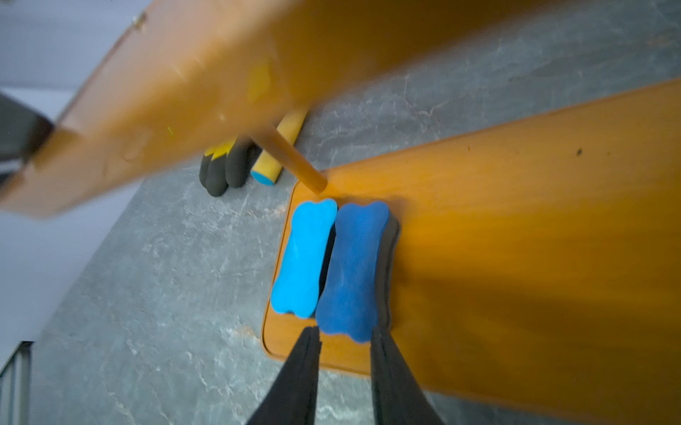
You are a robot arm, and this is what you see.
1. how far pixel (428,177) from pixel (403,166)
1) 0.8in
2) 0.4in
1)
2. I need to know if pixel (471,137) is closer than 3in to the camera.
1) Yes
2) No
2)
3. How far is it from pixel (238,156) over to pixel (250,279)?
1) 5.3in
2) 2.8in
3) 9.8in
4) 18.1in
1)
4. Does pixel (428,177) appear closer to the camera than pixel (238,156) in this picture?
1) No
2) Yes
2)
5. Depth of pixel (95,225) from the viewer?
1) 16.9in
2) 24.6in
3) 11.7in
1)
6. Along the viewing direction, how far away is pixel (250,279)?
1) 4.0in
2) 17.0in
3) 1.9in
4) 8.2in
4)
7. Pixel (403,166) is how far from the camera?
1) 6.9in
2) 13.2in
1)
